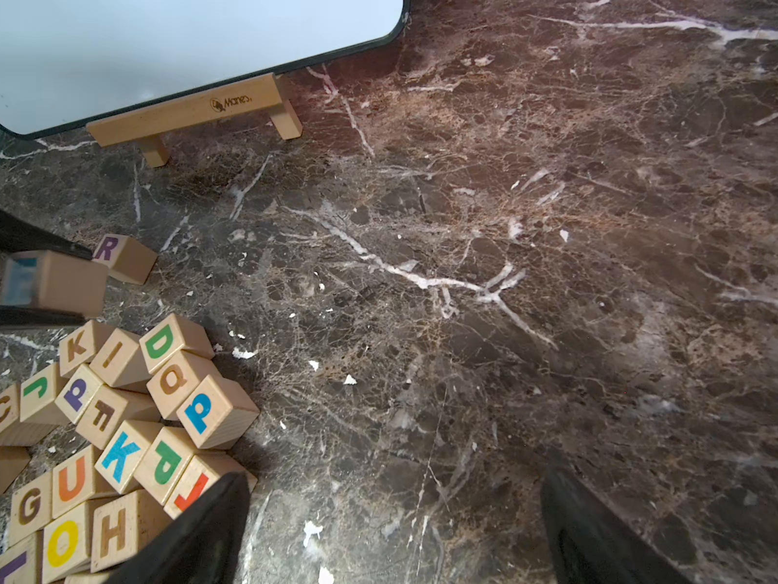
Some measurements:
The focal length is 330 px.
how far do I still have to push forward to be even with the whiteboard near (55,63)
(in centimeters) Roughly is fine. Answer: Around 27 cm forward.
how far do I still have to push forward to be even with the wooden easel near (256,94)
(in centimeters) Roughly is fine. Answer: Around 24 cm forward.
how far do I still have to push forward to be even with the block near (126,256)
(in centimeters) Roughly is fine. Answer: Around 19 cm forward.
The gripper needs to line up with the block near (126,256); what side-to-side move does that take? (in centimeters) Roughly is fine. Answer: About 22 cm to the left, I think.
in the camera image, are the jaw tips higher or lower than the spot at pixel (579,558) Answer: The jaw tips are higher in the camera image.
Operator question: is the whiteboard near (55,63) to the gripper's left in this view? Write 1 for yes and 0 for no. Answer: 1
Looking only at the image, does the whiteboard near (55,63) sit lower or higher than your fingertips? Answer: The whiteboard near (55,63) is higher in the image.
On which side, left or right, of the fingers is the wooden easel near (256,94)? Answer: I'd say left.
